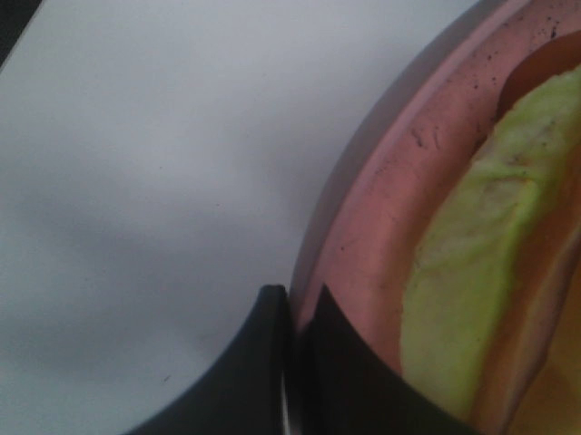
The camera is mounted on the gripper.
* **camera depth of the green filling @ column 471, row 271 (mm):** 125
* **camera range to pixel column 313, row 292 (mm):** 100
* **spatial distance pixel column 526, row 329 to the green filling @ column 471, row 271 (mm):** 24
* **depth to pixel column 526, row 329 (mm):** 128
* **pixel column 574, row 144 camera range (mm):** 120
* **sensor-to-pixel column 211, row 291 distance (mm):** 236
